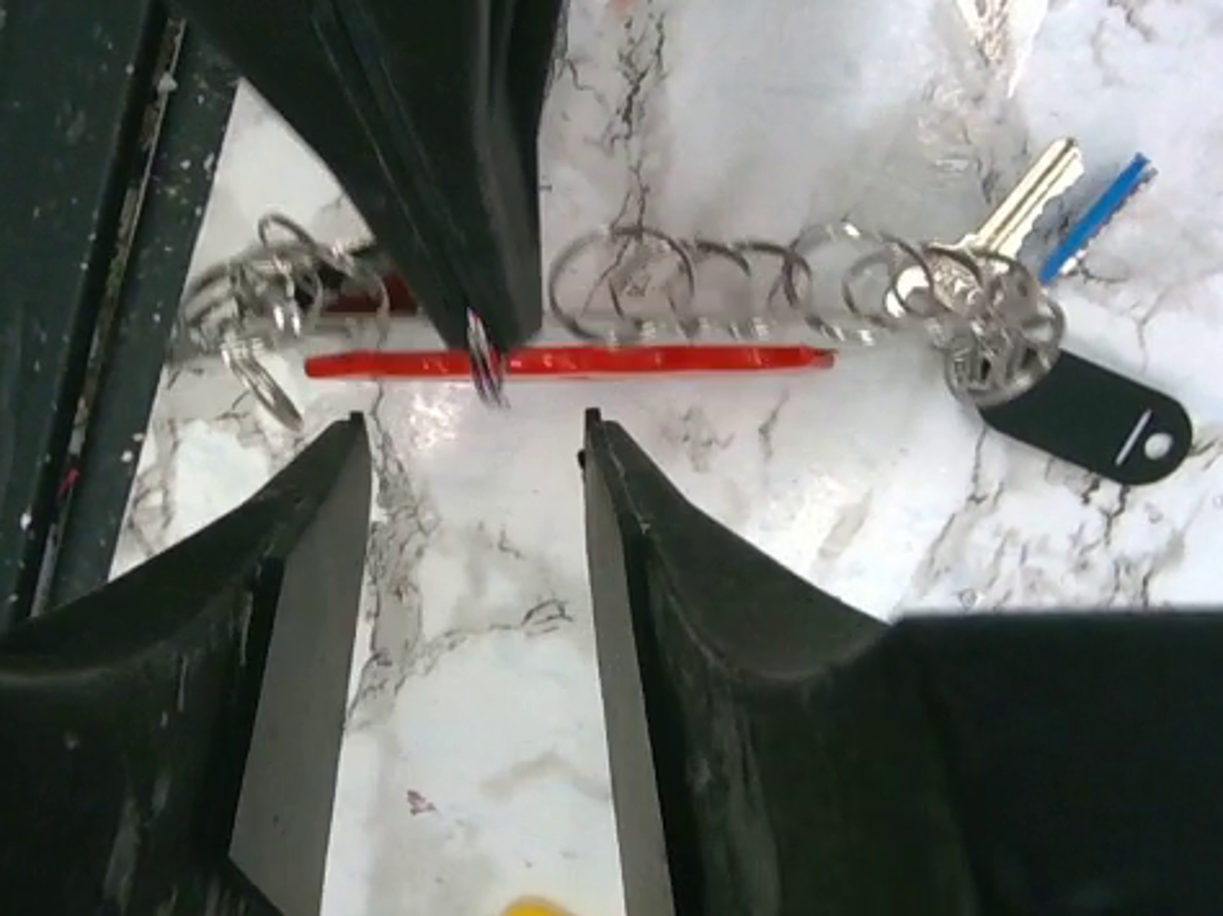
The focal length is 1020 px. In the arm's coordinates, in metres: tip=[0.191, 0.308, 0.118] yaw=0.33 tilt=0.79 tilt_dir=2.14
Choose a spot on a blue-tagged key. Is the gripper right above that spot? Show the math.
Blue-tagged key: pixel (1139, 171)
Where the gripper would land: (590, 346)
Error right in the picture ≈ 0.119 m
Error up in the picture ≈ 0.041 m
Picture right, in the arm's axes = (cos(yaw), sin(yaw)) = (cos(0.33), sin(0.33)) = (0.946, 0.324)
Picture up, in the arm's axes = (-sin(yaw), cos(yaw)) = (-0.324, 0.946)
Move = error right × picture right + error up × picture up = 0.119 × (0.946, 0.324) + 0.041 × (-0.324, 0.946) = (0.099, 0.077) m
New position = tip + move = (0.191, 0.308) + (0.099, 0.077) = (0.290, 0.385) m
Distance to move = √(0.099² + 0.077²) = 0.125 m
Lined up (within 0.02 m)? 0.125 ≥ 0.02, so no
